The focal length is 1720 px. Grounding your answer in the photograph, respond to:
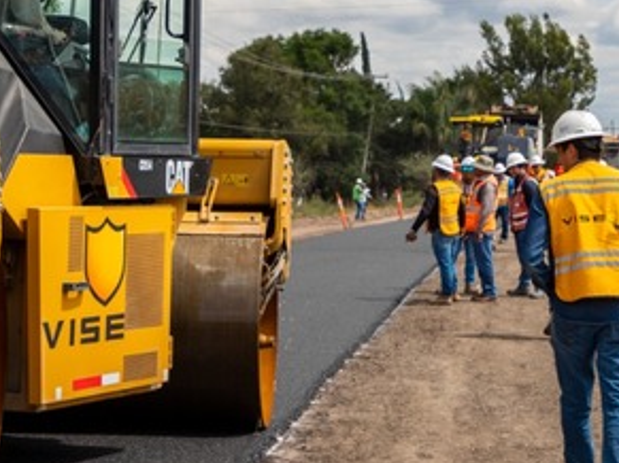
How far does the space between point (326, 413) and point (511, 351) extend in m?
4.35

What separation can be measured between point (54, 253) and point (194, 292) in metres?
1.99

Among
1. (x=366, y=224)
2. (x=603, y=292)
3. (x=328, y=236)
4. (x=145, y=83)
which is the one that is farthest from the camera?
(x=366, y=224)

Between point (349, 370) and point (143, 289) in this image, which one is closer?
point (143, 289)

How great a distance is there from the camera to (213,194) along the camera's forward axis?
10.7m

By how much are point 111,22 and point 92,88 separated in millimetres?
348

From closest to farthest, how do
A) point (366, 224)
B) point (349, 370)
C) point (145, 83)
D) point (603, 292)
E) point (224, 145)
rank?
point (603, 292) < point (145, 83) < point (224, 145) < point (349, 370) < point (366, 224)

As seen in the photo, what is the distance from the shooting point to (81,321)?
300 inches

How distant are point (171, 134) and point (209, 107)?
68.5 meters

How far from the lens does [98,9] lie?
26.9 ft

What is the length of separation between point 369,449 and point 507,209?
830 inches

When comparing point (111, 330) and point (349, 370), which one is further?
point (349, 370)

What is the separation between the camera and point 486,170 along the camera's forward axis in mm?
19472

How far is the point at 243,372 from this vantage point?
364 inches

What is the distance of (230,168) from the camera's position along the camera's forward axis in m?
10.8

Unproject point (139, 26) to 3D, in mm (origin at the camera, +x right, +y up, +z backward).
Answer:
(-854, 1031, -8596)

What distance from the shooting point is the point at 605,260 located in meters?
7.37

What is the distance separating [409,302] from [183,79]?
1072 centimetres

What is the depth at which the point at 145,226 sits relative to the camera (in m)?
8.28

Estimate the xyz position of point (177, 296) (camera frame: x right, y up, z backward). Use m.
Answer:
(-0.71, -0.35, -9.30)

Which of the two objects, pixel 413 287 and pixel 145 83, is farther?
pixel 413 287

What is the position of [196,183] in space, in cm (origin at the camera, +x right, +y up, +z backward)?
(-61, 26, -934)

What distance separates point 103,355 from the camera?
7.83m
